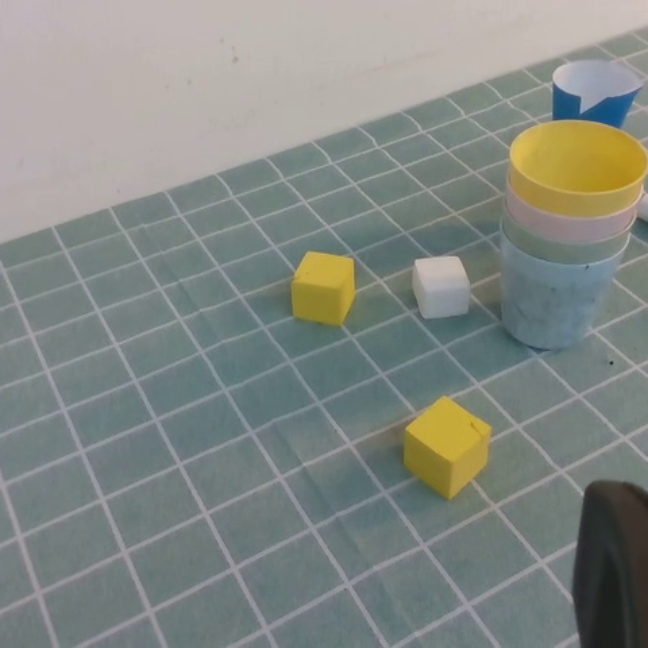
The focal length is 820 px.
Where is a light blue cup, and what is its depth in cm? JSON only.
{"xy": [596, 91], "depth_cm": 57.0}
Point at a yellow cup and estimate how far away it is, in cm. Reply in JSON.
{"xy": [575, 168], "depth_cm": 50.6}
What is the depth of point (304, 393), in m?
0.541
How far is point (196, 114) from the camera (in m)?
0.702
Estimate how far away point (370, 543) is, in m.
0.458
